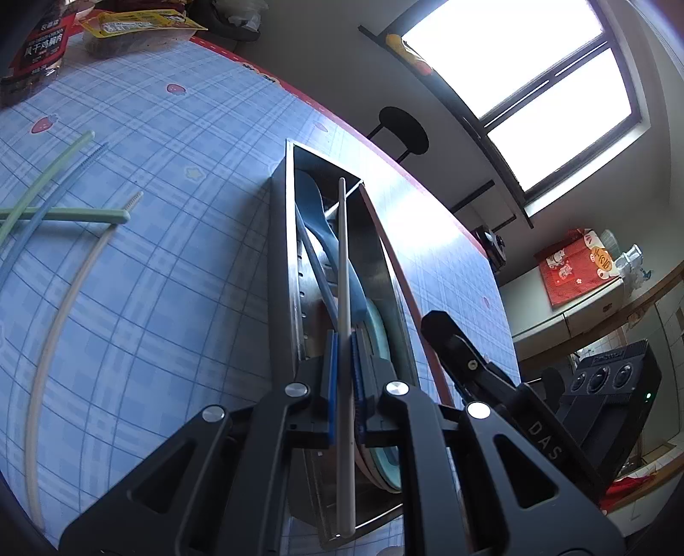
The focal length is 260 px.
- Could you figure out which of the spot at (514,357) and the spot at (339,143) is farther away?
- The spot at (514,357).
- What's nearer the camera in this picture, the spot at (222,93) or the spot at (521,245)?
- The spot at (222,93).
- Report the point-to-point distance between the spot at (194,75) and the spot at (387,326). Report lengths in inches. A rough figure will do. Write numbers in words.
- Fourteen inches.
